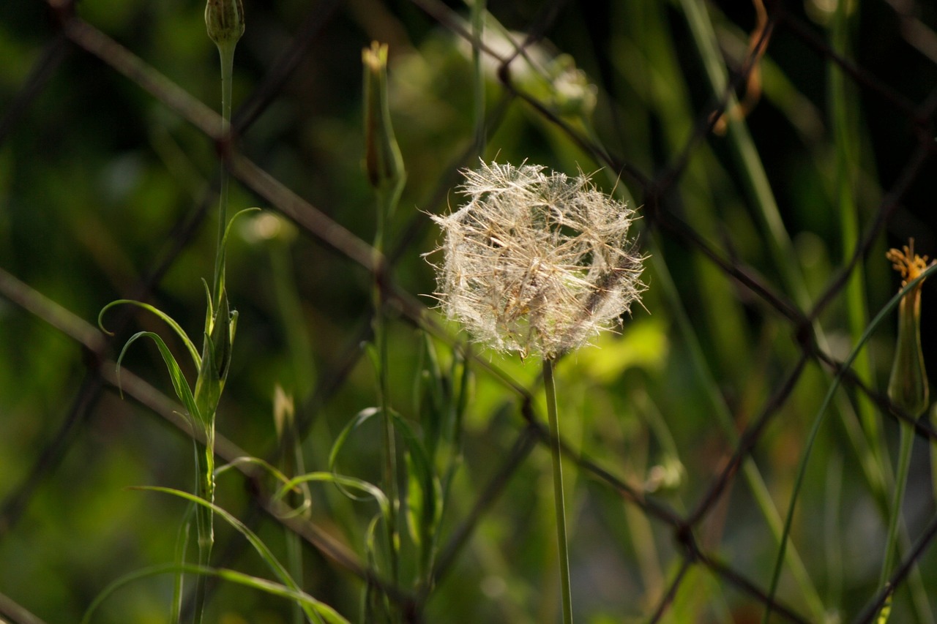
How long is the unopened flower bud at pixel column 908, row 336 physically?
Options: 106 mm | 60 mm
60 mm
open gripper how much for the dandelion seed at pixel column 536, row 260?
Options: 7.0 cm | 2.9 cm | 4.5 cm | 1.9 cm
7.0 cm
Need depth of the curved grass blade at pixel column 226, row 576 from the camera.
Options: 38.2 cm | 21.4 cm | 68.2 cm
38.2 cm
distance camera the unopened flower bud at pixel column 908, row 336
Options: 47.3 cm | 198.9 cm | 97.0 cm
47.3 cm
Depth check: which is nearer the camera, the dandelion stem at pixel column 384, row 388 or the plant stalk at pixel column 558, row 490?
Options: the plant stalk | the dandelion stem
the plant stalk
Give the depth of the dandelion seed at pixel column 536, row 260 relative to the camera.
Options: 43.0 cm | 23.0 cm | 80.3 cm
43.0 cm
